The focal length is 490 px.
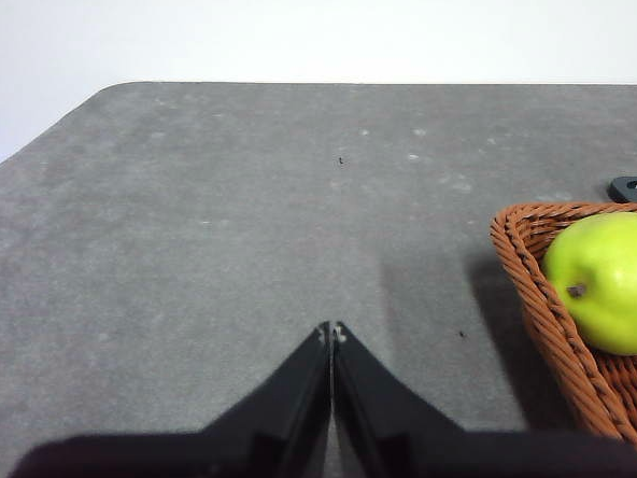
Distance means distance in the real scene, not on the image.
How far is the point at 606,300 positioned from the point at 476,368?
7.9 centimetres

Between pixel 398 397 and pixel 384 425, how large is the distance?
0.011 m

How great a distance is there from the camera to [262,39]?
2.277 ft

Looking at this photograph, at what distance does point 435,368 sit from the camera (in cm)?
27.3

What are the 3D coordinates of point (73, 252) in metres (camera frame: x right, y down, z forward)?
(-0.179, 0.010, 0.365)

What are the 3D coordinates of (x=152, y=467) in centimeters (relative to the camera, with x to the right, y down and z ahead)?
(-1.8, 2.4, 5.3)

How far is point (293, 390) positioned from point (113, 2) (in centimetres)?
72.0

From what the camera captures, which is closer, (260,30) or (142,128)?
(142,128)

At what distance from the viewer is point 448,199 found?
435mm

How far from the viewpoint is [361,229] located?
392mm

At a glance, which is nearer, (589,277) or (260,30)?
(589,277)

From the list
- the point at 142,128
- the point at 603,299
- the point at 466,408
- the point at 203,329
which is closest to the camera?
the point at 603,299

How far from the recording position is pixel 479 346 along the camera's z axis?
28.7 centimetres

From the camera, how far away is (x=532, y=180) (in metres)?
0.466

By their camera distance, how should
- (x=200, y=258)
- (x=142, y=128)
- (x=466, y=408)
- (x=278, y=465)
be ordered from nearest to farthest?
(x=278, y=465), (x=466, y=408), (x=200, y=258), (x=142, y=128)

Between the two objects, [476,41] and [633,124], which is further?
[476,41]

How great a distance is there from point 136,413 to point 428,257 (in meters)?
0.219

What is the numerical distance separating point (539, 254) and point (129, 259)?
10.89 inches

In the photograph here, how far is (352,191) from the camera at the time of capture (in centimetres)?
44.8

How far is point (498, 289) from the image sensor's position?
33.0 centimetres

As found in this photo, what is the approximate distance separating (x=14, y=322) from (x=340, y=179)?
284 millimetres

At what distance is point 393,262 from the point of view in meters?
0.357

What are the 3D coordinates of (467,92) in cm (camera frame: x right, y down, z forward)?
(21.3, -21.0, 69.4)
